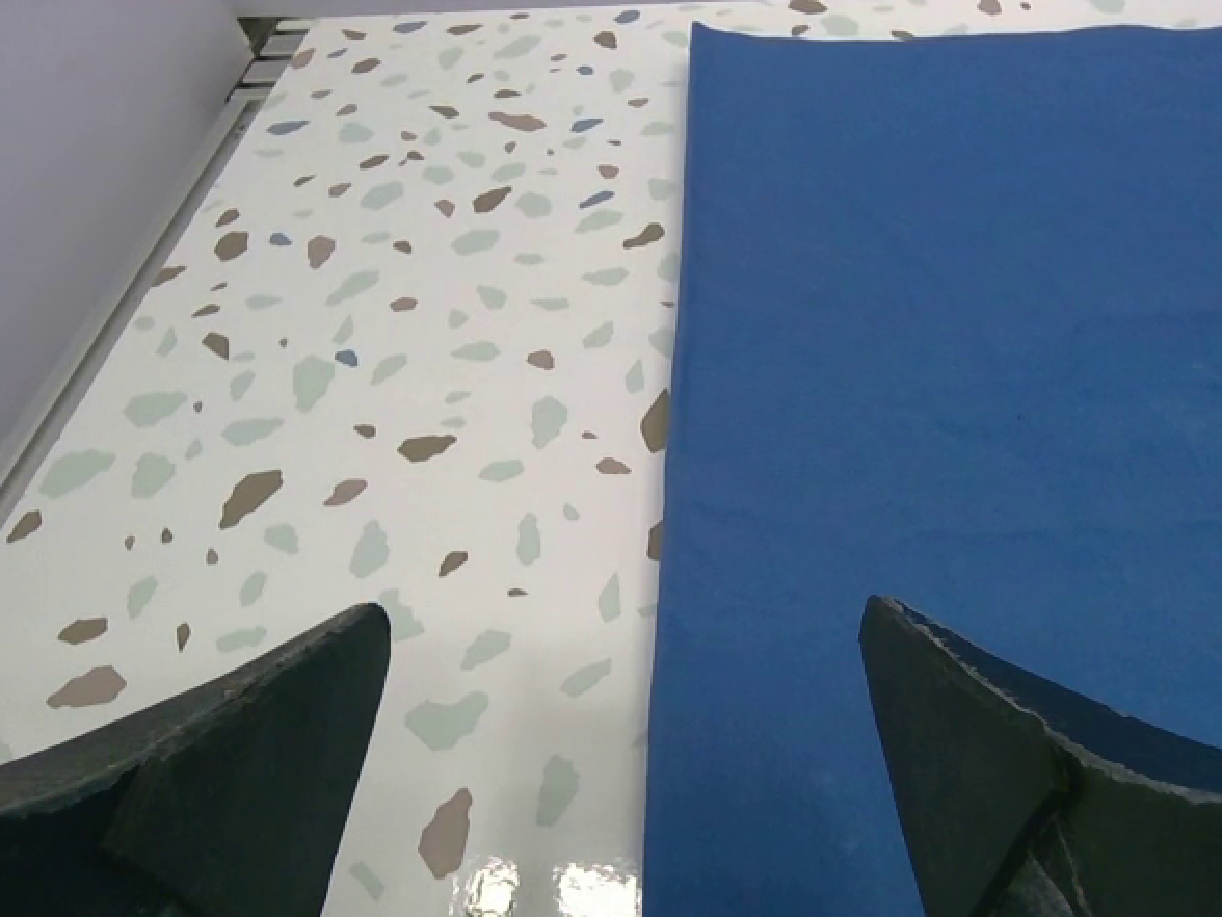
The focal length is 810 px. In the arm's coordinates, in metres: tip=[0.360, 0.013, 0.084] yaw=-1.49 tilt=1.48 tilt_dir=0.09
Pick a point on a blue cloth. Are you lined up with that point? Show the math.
Blue cloth: pixel (998, 383)
Spot straight below the gripper: (661, 749)
Offset right in the image ≈ 0.112 m
Offset up in the image ≈ 0.115 m
Image right, in the arm's axes = (cos(yaw), sin(yaw)) = (cos(-1.49), sin(-1.49)) = (0.081, -0.997)
Image up, in the arm's axes = (-sin(yaw), cos(yaw)) = (0.997, 0.081)
Move = offset right × image right + offset up × image up = 0.112 × (0.081, -0.997) + 0.115 × (0.997, 0.081) = (0.124, -0.102) m
Goal = tip + move = (0.360, 0.013) + (0.124, -0.102) = (0.484, -0.089) m
Length of the move = √(0.124² + (-0.102)²) = 0.161 m
Lined up (within 0.02 m)? 0.161 ≥ 0.02, so no
